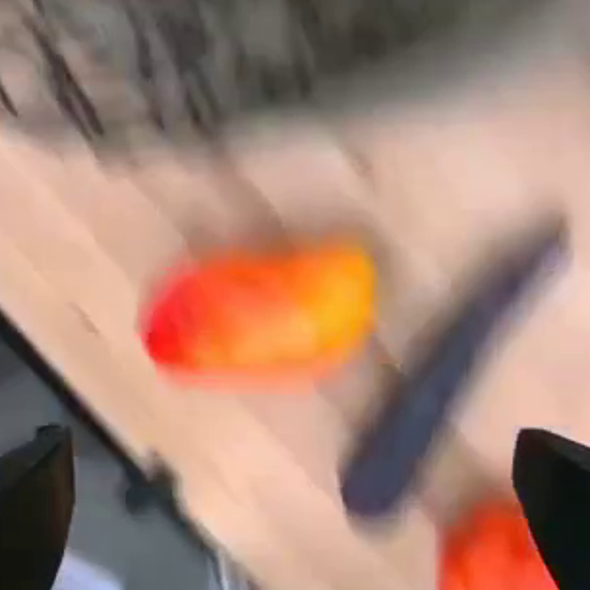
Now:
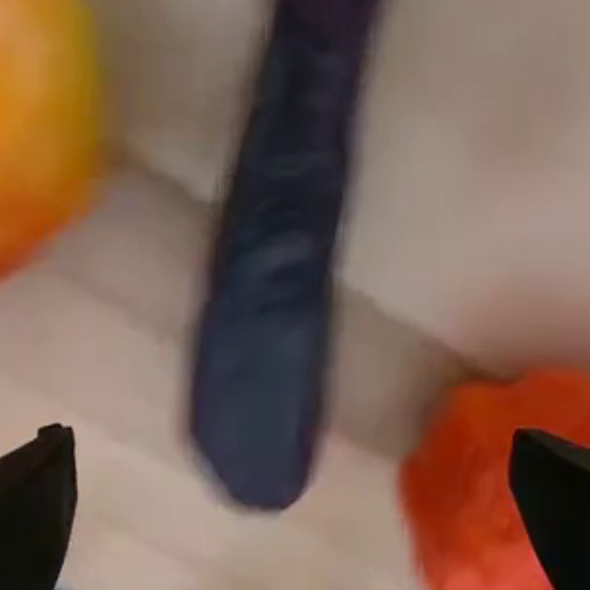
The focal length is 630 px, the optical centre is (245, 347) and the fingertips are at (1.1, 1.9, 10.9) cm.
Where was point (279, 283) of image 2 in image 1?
[422, 415]
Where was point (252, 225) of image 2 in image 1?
[421, 384]
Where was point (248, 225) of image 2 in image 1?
[424, 382]
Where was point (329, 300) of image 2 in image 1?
[441, 432]
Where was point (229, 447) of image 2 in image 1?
[362, 479]
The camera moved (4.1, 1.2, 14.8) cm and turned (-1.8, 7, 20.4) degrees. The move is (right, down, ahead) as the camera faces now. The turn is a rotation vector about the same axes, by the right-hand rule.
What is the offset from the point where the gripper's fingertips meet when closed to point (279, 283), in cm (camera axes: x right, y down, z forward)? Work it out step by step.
Same point in image 1: (422, 415)
Lens distortion: small
Corrected for the turn = (422, 415) rotated by (1.8, -7, -20.4) degrees = (351, 343)
Parallax in x = 351 - 279 = 72 px
Pixels from centre = 351 - 245 = 106 px
Depth = (focal length × move right - pixels from centre × move ahead) / parallax = (630 × 4.1 - 106 × 14.8) / 72 = (2583 - 1568.8) / 72 = 1014.2 / 72 = 14.1 cm
Right of the camera = (x - centre x) × depth / focal length = (279 - 245) × 14.1 / 630 = 0.8 cm
Down from the camera = (y - centre y) × depth / focal length = (283 - 347) × 14.1 / 630 = -1.4 cm
Offset = (right, down, depth) - fingertips = (0.8, -1.4, 14.1) - (1.1, 1.9, 10.9) = (-0.3, -3.3, 3.2) cm
Would closing now pinch that exact spot? no
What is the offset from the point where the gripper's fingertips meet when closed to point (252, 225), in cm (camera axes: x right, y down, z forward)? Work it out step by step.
Same point in image 1: (421, 384)
Lens distortion: small
Corrected for the turn = (421, 384) rotated by (1.8, -7, -20.4) degrees = (340, 315)
Parallax in y = 315 - 225 = 90 px
Pixels from centre = 315 - 347 = -32 px
Depth = (focal length × move down - pixels from centre × move ahead) / parallax = (630 × 1.2 - (-32) × 14.8) / 90 = (756 - (-473.6)) / 90 = 1229.6 / 90 = 13.7 cm
Right of the camera = (x - centre x) × depth / focal length = (252 - 245) × 13.7 / 630 = 0.2 cm
Down from the camera = (y - centre y) × depth / focal length = (225 - 347) × 13.7 / 630 = -2.7 cm
Offset = (right, down, depth) - fingertips = (0.2, -2.7, 13.7) - (1.1, 1.9, 10.9) = (-0.9, -4.6, 2.8) cm
Would closing now pinch that exact spot? no
